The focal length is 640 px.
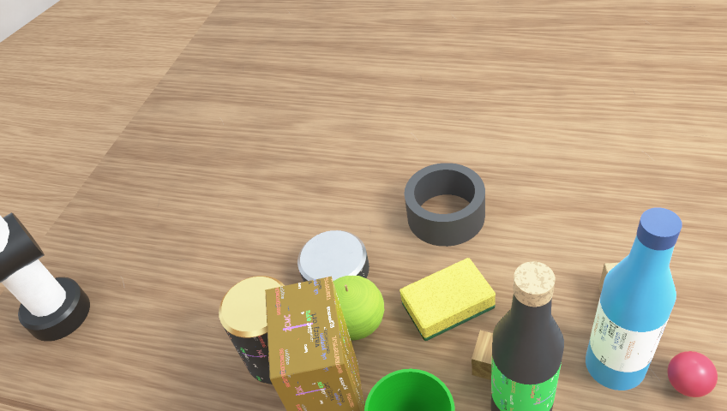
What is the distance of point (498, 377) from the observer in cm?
56.7

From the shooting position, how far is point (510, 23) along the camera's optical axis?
43.34 inches

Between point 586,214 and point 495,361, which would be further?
point 586,214

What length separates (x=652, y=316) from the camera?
0.544m

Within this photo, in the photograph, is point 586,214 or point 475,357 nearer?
point 475,357

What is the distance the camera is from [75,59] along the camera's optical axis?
266.0 centimetres

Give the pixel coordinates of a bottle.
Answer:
(527, 345)

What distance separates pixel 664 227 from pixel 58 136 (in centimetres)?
228.4

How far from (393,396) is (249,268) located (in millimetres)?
296

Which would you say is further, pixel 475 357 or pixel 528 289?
pixel 475 357

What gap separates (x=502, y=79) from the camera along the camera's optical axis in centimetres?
100.3

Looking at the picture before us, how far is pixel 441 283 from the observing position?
72.7 cm

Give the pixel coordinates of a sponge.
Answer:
(447, 299)

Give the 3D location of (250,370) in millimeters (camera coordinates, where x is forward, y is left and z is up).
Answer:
(692, 123, -180)

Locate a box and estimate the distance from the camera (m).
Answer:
[311,348], 0.536 m

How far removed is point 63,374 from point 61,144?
5.745 ft

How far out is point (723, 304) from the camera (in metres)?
0.694

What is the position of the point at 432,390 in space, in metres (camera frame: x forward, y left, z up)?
(0.591, -0.064, -0.172)

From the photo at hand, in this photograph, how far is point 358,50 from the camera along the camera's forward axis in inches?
43.73

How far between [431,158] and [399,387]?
1.291 feet
